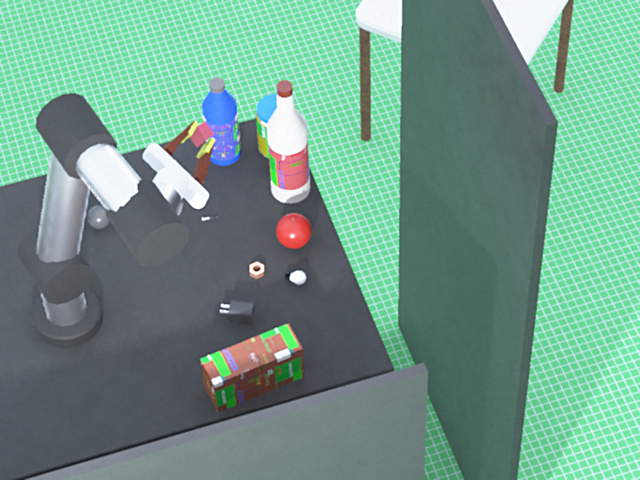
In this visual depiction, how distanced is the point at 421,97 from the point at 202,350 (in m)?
0.69

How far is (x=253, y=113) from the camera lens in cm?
501.8

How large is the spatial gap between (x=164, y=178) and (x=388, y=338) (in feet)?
4.91

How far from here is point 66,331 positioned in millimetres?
3473

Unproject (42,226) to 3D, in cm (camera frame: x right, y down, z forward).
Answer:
(-48.3, -2.3, 329.6)

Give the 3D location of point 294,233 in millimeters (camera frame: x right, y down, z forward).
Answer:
(-48, -12, 3570)

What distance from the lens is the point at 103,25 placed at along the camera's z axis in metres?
5.22

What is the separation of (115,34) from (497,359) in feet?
6.25

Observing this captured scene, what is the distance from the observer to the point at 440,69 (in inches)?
139.78

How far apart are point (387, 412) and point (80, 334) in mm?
601

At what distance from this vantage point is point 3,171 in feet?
16.15

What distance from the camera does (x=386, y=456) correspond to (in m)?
3.40

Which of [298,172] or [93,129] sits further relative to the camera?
[298,172]

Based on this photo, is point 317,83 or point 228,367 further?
point 317,83

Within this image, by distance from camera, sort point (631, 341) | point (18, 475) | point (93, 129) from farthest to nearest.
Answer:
point (631, 341), point (18, 475), point (93, 129)

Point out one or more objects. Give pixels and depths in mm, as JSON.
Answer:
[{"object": "plug", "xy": [240, 312], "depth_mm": 3486}, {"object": "bottle", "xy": [288, 148], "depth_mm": 3546}]

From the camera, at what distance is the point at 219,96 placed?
3.61 m

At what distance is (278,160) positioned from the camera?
11.752 feet
